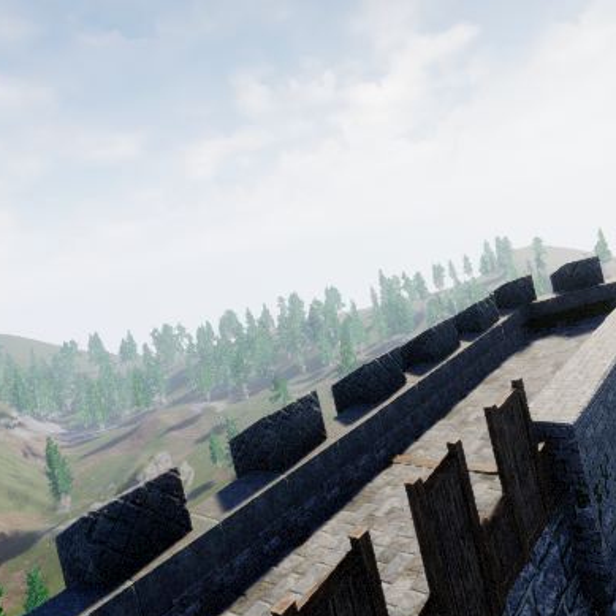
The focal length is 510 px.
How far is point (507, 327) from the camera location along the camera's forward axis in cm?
1602

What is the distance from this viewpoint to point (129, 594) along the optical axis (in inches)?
277

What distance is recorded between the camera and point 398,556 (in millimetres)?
7704

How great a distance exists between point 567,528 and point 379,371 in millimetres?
4636

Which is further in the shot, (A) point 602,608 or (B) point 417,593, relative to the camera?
(A) point 602,608

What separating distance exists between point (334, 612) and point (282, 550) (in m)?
4.43

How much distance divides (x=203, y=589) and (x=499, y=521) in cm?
421

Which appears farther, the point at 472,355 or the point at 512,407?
the point at 472,355

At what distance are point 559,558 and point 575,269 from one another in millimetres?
12409

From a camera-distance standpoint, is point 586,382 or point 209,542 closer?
point 209,542

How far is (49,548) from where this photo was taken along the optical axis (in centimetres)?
7700

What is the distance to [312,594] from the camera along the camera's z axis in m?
4.40

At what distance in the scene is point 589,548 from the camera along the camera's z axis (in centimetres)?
823

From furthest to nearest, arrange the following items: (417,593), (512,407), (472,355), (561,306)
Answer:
(561,306) > (472,355) > (512,407) > (417,593)

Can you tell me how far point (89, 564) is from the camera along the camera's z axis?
716 cm

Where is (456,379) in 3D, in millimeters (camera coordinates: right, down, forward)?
(4003, 1845, 13320)

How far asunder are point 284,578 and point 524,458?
156 inches

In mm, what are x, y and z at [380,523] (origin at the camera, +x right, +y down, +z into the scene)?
(1266, 3499, 8710)

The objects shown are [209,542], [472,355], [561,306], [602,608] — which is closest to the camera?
[209,542]

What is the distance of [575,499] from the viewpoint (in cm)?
818

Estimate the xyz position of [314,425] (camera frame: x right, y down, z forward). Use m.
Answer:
(0.19, 2.15, 9.86)

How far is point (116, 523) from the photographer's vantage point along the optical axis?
7.27 metres

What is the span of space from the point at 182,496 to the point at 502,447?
462cm
